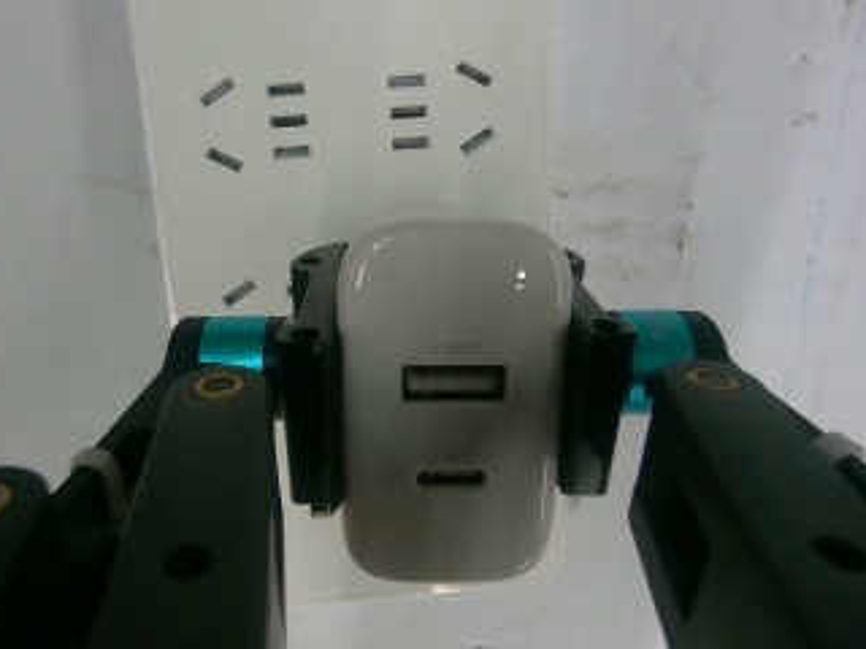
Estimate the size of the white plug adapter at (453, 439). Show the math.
Actual span ≈ 5.9 cm
Edges: (453, 223), (453, 580)
Apparent span = 580 - 223 = 357 px
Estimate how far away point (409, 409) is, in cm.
9.1
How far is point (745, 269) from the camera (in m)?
0.16
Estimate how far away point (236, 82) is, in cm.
12.0
